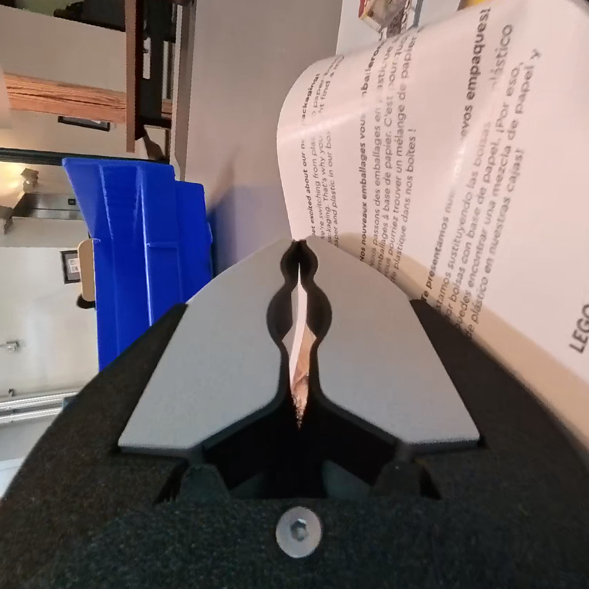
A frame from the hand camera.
Prompt: Is the gap between the camera and the spot at (406, 62) smaller than 4 centimetres? Return a boolean.
Response: False

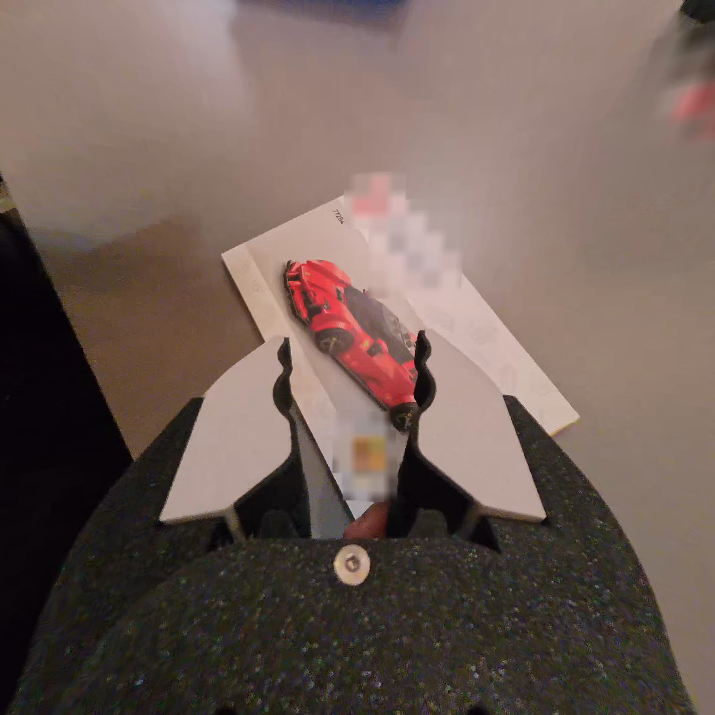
Prompt: Is the gap between the camera and the spot at (579, 474) smaller than 9 centimetres? Return a boolean.
Response: True

